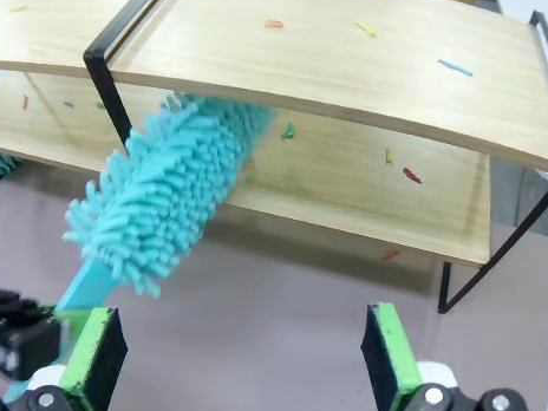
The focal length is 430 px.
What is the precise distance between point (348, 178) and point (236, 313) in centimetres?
24.1

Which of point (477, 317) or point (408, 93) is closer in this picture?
point (408, 93)

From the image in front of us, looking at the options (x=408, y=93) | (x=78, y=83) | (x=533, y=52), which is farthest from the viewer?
(x=78, y=83)

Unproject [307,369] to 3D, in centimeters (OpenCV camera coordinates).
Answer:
(4.7, 21.4, 53.3)

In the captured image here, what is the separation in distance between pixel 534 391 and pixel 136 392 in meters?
0.557

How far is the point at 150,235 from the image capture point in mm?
319

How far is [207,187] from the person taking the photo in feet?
1.217

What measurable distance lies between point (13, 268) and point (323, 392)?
0.518 metres

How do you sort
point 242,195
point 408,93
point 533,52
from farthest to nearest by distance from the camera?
1. point 242,195
2. point 533,52
3. point 408,93

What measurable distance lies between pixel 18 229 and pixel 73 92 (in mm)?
262

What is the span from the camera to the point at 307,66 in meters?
0.331

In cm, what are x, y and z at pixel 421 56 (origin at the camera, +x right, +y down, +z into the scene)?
(12.8, -12.7, 33.8)

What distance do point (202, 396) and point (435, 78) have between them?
0.458 meters

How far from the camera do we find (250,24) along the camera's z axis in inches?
14.25

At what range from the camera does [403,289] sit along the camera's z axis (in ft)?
1.917

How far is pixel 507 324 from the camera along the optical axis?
21.48 inches

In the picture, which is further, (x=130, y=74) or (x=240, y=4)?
(x=240, y=4)

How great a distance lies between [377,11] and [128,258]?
0.314 m

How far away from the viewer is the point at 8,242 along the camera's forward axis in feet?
2.070

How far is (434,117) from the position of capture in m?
0.302

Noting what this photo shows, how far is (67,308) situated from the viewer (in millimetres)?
287

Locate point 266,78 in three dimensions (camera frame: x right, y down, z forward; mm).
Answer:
(-5, -99, 324)

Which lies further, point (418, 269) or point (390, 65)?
point (418, 269)
